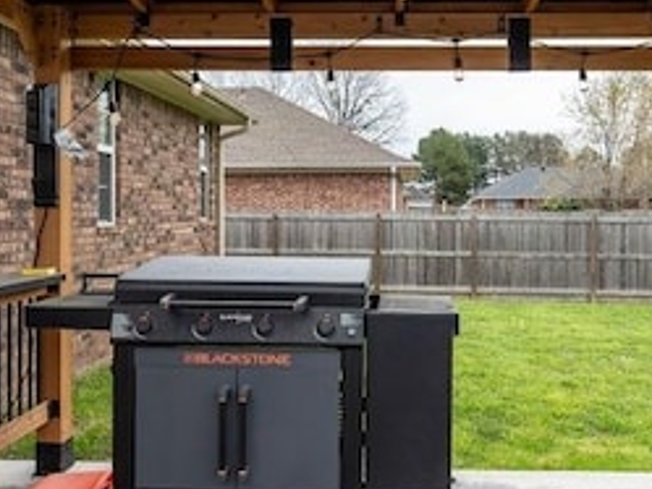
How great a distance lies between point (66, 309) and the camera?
385cm

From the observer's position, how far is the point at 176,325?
3.61 metres

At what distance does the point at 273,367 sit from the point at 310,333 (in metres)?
0.22

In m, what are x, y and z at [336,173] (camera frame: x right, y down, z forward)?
(0.29, -1.62, 18.61)

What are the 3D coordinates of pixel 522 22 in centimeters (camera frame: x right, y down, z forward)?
(110, -124, 442)

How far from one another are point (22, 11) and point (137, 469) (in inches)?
97.9

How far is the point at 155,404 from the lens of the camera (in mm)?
3678

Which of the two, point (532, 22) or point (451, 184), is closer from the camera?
point (532, 22)

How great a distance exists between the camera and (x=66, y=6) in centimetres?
463

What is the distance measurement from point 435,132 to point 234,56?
91.8ft

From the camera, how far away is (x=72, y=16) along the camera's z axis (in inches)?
183

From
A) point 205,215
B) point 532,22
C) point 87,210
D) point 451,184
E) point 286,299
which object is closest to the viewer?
point 286,299

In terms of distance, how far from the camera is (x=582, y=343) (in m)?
8.85

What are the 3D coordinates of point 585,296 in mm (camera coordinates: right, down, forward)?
(4242, 850, 13017)

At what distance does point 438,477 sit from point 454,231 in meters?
9.80

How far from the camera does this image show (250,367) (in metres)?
3.59

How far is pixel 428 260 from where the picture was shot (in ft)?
44.6

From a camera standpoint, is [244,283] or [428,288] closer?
[244,283]

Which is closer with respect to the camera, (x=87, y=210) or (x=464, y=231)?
(x=87, y=210)

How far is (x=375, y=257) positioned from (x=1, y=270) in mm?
8279

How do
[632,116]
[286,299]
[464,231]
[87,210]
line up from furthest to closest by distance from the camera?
[632,116] → [464,231] → [87,210] → [286,299]

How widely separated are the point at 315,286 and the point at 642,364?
5.25m

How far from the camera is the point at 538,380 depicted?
7.11m
